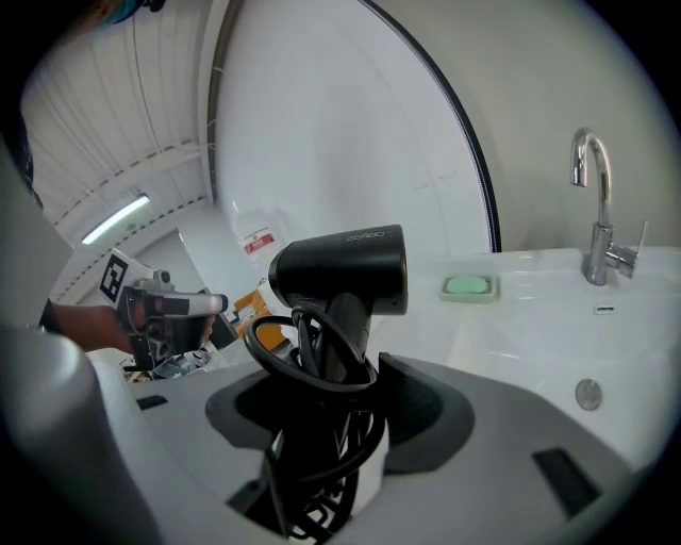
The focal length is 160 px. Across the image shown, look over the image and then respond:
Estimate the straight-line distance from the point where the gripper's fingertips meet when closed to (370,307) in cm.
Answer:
4.0

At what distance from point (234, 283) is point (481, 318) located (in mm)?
3427

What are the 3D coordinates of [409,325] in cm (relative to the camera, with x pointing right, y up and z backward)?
(14.2, -11.2, -31.3)

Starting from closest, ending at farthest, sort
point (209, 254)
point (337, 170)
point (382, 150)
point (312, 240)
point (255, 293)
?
point (312, 240) < point (382, 150) < point (337, 170) < point (255, 293) < point (209, 254)

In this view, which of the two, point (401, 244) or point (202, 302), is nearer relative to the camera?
point (401, 244)

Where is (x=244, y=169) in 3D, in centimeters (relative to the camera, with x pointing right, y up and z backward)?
(-76.9, 80.6, -103.1)

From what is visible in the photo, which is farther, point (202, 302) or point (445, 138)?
point (445, 138)

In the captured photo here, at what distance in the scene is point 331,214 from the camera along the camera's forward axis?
24.69 inches

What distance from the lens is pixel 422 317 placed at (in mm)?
315

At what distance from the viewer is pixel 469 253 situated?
0.338 m

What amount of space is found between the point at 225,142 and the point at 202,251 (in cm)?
222.1

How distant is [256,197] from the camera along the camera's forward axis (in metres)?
1.084

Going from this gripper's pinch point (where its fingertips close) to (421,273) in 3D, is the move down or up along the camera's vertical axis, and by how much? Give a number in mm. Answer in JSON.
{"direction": "up", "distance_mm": 49}

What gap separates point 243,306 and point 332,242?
2.572 meters

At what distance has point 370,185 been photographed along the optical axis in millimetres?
445

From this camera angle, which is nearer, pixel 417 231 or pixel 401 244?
pixel 401 244

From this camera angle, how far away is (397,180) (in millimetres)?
382

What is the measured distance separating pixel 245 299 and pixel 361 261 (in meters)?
2.574

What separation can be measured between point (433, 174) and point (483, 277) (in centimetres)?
26.1

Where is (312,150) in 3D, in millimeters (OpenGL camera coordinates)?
(-110, 457, -517)

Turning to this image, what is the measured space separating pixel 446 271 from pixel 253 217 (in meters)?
1.017

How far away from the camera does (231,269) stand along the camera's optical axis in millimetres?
2722

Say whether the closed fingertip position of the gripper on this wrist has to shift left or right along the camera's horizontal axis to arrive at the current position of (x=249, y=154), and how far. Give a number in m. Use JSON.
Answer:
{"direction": "left", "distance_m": 0.620}

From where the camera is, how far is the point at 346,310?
106 mm

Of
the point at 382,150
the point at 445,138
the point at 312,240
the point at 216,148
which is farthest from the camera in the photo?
the point at 216,148

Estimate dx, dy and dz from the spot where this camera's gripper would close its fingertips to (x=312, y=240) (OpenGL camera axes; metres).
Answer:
(-0.018, 0.080, -0.027)

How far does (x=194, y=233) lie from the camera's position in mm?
2362
